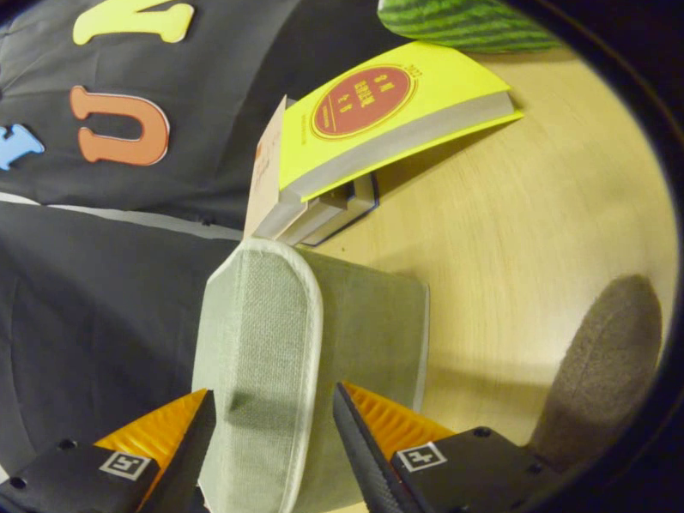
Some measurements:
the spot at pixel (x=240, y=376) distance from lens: 13.2 cm
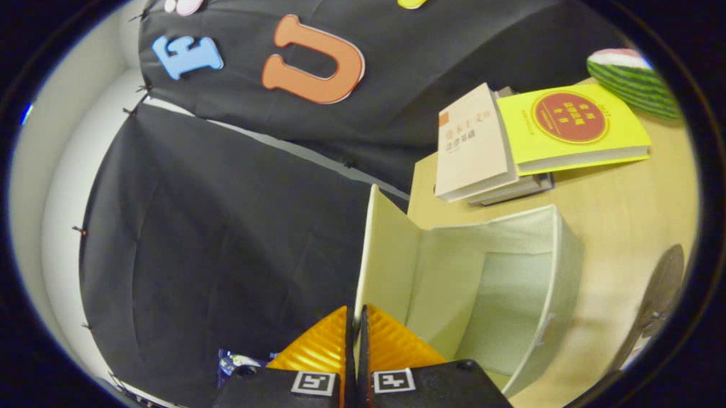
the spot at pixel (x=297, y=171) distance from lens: 97.6 cm
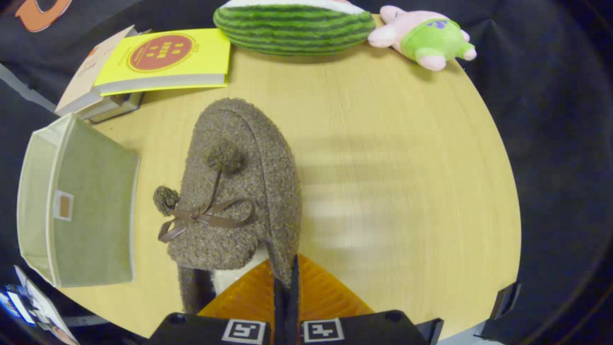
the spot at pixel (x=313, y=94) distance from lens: 36.4 cm
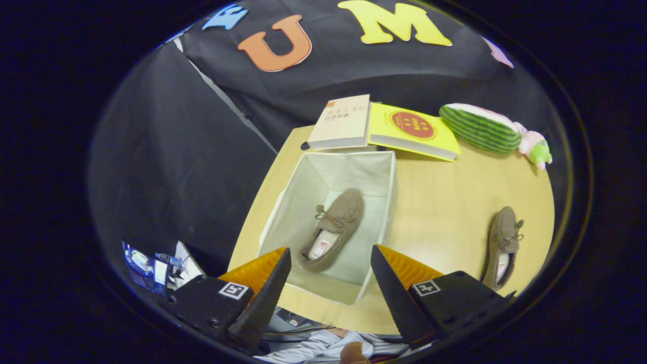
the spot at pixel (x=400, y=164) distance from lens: 43.3 cm
